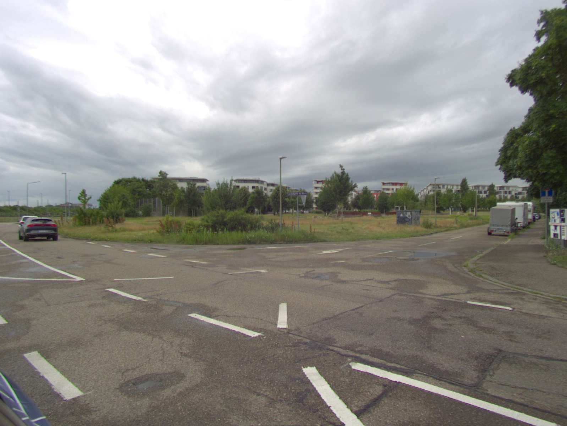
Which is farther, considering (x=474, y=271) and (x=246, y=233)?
(x=246, y=233)

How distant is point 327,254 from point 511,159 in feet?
25.6

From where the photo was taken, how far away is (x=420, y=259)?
12.2m

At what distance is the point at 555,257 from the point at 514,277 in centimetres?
341

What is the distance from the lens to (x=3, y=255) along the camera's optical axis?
1476 centimetres

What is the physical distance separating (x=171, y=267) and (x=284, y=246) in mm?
8546

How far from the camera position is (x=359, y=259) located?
12289 millimetres

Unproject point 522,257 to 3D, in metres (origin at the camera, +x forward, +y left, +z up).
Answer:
(11.06, -7.56, -1.37)

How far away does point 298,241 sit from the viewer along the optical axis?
70.2 feet

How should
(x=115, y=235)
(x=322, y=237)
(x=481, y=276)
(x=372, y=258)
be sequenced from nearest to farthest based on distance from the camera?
(x=481, y=276) < (x=372, y=258) < (x=322, y=237) < (x=115, y=235)

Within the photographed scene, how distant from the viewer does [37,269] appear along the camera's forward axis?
10868 mm

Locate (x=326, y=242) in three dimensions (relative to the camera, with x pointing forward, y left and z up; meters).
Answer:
(21.48, -2.60, -1.73)

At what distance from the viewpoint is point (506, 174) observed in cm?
1356

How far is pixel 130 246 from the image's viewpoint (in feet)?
63.5

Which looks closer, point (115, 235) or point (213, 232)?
point (213, 232)

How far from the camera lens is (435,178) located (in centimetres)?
3754

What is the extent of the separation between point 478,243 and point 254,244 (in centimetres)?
1238

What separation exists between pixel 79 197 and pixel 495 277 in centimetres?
6225

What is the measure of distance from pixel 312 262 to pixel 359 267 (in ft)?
5.93

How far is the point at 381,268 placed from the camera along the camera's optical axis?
10.3 meters

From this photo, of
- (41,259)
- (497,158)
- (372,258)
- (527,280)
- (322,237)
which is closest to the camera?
(527,280)

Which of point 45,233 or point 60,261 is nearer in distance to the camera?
point 60,261

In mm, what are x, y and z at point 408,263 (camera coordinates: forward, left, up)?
(11212, -3999, -1568)
